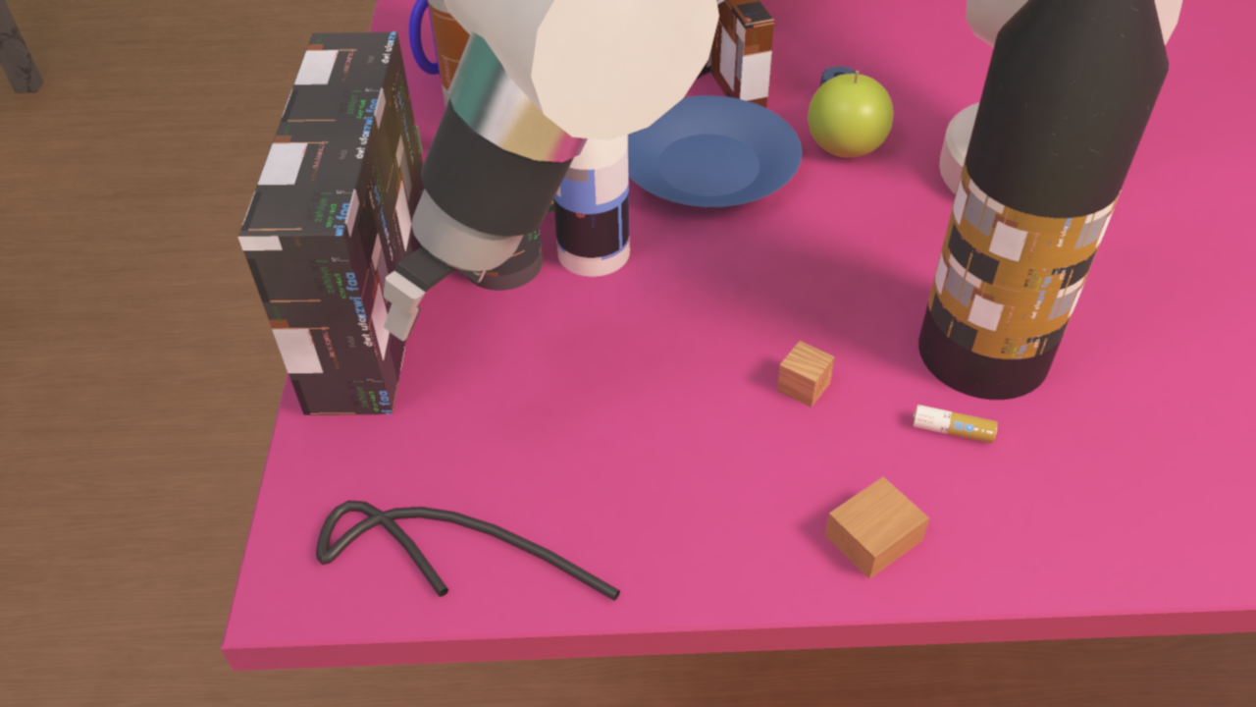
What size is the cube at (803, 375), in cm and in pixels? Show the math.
Actual span ≈ 3.5 cm
Edges: (792, 398), (817, 350)
Span in the image = sqrt((817 - 792)^2 + (398 - 350)^2) = 54 px
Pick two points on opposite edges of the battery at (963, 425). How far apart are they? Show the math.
Actual span ≈ 5.1 cm
Edges: (912, 415), (995, 432)
Span in the image = sqrt((995 - 912)^2 + (432 - 415)^2) = 85 px
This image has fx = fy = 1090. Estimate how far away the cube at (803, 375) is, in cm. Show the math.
Distance from the camera = focal length * actual span / span in the image = 1090 * 3.5 / 54 = 70.6 cm
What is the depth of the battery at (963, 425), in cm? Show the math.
Distance from the camera = focal length * actual span / span in the image = 1090 * 5.1 / 85 = 65.4 cm
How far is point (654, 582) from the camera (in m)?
0.629
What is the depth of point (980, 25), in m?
0.788
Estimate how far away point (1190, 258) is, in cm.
80.8
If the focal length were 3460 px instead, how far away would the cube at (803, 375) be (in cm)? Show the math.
Distance from the camera = focal length * actual span / span in the image = 3460 * 3.5 / 54 = 224.3 cm
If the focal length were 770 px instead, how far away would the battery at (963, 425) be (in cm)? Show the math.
Distance from the camera = focal length * actual span / span in the image = 770 * 5.1 / 85 = 46.2 cm
